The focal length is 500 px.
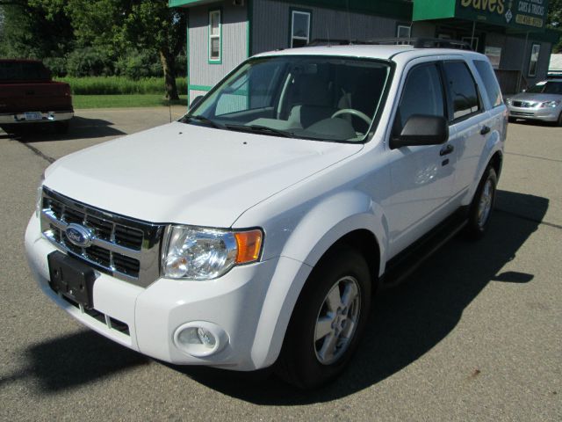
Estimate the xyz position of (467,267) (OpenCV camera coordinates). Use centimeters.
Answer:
(173, 52, 461)

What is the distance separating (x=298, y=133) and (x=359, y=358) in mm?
1485

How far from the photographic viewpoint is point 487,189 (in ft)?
17.2

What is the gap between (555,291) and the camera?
4176 millimetres

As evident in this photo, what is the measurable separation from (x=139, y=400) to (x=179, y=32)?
23.6 meters

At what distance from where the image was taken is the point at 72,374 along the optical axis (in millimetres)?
2863

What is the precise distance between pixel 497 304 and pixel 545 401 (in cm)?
123

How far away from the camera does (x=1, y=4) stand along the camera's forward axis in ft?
129

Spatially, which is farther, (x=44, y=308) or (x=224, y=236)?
(x=44, y=308)

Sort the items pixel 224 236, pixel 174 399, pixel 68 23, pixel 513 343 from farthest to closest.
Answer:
pixel 68 23 → pixel 513 343 → pixel 174 399 → pixel 224 236

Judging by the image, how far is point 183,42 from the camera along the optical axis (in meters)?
24.6

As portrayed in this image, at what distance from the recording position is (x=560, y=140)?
13664 millimetres

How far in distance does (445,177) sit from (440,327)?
115cm

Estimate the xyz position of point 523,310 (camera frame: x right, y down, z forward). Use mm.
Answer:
(1856, 762, 3811)

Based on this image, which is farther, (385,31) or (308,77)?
(385,31)

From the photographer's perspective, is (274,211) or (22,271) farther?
(22,271)

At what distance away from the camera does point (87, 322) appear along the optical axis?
8.30 ft

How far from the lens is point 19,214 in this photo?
574cm

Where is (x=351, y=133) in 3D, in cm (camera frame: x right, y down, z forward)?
(45, -50, 318)

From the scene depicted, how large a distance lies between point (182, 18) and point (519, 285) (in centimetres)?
2242

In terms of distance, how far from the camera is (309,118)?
136 inches

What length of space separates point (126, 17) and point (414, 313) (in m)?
21.7

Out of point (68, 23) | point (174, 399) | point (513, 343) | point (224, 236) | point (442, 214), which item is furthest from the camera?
point (68, 23)
